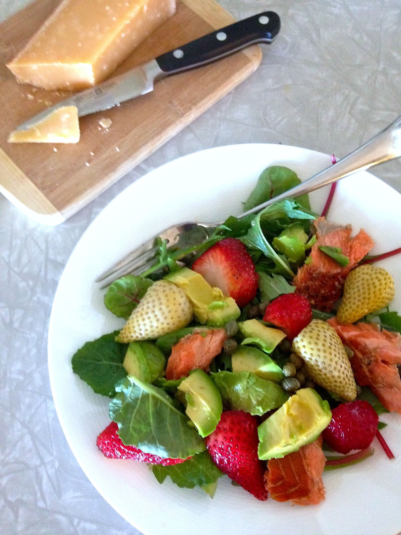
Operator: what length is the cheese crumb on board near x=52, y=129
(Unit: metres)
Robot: Around 0.047 m, longest side.
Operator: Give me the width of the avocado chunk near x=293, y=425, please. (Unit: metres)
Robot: Just about 0.023 m.
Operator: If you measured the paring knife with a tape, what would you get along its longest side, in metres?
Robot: 0.192 m, roughly.
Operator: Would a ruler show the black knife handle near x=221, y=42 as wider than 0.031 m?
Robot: No.
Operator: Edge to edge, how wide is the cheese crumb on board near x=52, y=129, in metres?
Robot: Looks like 0.023 m.
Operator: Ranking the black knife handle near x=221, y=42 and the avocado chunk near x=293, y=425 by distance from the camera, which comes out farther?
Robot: It's the black knife handle.
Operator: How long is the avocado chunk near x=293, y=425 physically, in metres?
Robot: Approximately 0.044 m.
